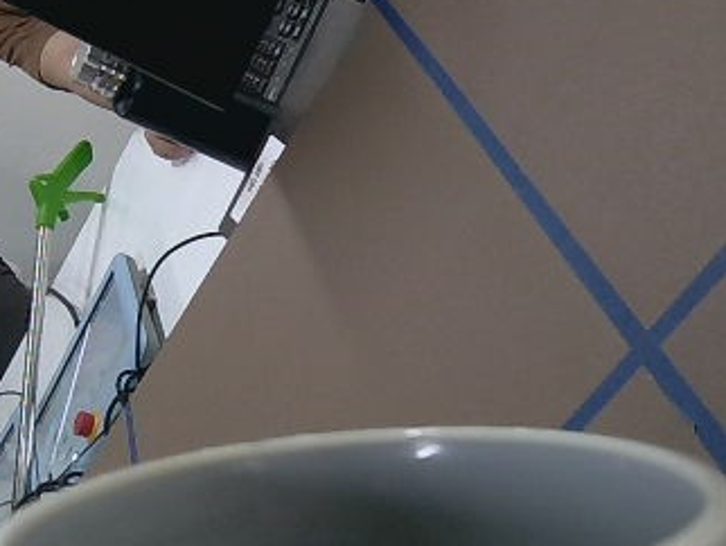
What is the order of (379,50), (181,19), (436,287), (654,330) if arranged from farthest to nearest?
(181,19) > (379,50) > (436,287) > (654,330)

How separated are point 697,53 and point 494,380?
171 mm

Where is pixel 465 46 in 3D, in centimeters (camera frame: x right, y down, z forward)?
(6.0, -13.2, 63.2)

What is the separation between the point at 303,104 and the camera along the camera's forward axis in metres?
0.88

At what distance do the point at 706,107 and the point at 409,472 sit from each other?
0.34 meters

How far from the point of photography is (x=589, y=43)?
537mm

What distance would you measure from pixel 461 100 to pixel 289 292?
0.18 m

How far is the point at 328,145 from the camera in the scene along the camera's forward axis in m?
0.74

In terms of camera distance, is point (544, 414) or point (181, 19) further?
point (181, 19)

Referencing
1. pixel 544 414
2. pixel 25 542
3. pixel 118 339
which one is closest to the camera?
pixel 25 542

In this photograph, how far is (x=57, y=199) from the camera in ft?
4.72

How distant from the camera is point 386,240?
2.066 feet

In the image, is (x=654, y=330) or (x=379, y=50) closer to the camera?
(x=654, y=330)

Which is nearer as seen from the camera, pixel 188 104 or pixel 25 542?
pixel 25 542

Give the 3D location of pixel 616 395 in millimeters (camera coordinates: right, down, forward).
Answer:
(105, 51, 438)

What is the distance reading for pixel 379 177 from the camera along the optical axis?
0.66m

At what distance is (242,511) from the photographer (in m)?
0.16

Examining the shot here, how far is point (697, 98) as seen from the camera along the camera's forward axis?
462 mm

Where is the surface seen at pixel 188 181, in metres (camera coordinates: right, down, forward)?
(-0.209, -0.109, 1.248)

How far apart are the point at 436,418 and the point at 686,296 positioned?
0.15m

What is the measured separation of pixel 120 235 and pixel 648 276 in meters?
1.05

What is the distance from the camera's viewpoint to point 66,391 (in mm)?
1279

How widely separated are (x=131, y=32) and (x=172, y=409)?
0.938 ft
